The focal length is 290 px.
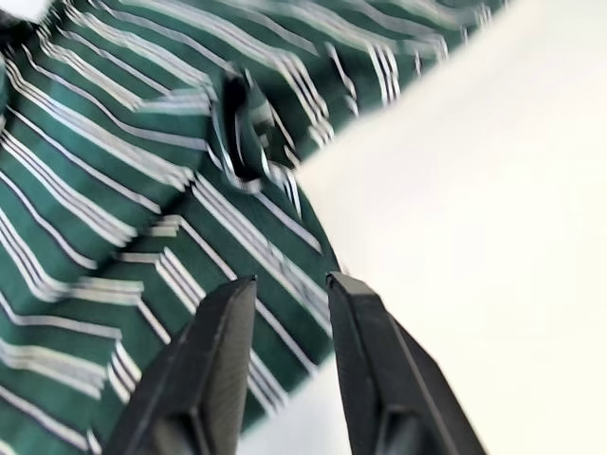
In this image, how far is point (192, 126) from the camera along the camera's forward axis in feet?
0.563

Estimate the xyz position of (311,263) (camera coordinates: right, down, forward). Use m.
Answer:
(0.005, 0.008, 0.151)

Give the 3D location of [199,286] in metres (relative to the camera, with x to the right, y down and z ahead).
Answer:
(-0.057, 0.022, 0.160)

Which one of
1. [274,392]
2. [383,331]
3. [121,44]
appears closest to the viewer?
[383,331]

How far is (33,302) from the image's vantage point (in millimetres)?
161

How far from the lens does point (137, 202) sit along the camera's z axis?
17.6 cm

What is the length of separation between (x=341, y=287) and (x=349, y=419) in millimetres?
33

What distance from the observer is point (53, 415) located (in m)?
0.153

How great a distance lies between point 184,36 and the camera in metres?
0.197

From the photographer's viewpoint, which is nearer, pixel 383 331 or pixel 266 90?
pixel 383 331

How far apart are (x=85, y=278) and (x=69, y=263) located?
11 mm

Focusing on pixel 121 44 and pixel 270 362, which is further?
pixel 121 44

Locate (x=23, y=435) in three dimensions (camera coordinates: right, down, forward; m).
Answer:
(-0.152, 0.103, 0.151)

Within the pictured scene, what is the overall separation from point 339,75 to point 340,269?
12.3cm

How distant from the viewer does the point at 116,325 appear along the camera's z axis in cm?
16.0

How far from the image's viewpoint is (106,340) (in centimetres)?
15.9

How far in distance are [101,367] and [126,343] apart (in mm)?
19

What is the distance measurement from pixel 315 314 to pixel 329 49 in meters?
0.163

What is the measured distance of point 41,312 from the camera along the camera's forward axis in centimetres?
16.2

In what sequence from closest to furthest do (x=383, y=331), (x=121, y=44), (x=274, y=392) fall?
1. (x=383, y=331)
2. (x=274, y=392)
3. (x=121, y=44)

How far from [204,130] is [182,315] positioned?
107mm

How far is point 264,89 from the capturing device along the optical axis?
0.176 metres
